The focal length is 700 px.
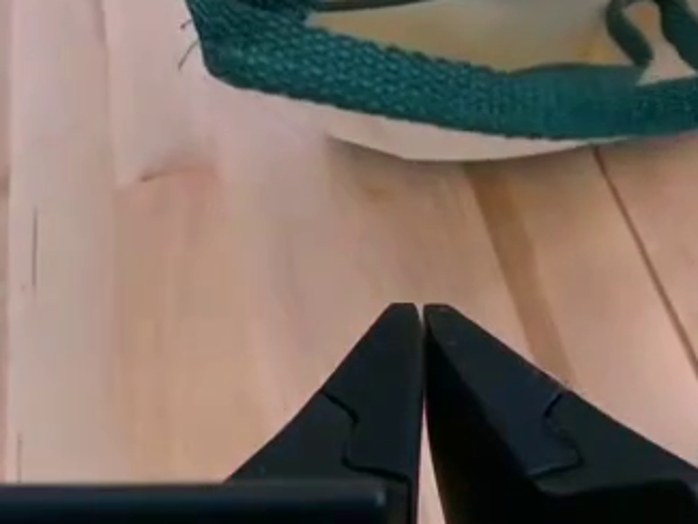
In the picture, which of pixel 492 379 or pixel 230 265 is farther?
pixel 230 265

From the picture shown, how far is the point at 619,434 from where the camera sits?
0.07 m

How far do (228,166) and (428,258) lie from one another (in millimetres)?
87

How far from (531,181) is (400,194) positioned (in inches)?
1.80

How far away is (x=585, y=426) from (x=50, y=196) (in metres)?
0.26

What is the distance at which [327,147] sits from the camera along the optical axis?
262mm

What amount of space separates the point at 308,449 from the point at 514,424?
0.068 feet

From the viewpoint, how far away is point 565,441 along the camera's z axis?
0.218ft

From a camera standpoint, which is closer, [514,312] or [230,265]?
[514,312]

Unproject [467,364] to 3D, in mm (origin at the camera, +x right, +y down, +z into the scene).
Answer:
(14, 12, 85)

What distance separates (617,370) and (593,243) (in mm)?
42

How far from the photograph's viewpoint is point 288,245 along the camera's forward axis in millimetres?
250

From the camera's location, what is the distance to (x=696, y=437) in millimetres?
199

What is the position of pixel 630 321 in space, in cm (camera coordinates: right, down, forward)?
(8.7, 1.8, 21.5)

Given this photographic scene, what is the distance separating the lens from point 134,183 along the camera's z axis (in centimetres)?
27.4

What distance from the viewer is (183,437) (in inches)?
9.07

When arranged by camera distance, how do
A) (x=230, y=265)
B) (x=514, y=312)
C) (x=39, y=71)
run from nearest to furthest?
(x=514, y=312)
(x=230, y=265)
(x=39, y=71)

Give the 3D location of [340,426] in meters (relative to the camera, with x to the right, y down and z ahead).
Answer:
(-0.001, 0.016, 0.069)

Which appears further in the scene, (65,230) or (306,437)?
(65,230)

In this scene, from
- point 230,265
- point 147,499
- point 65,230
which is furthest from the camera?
point 65,230

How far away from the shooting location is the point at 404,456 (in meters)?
0.06

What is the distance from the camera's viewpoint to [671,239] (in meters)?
0.22

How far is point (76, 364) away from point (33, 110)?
12.0 centimetres
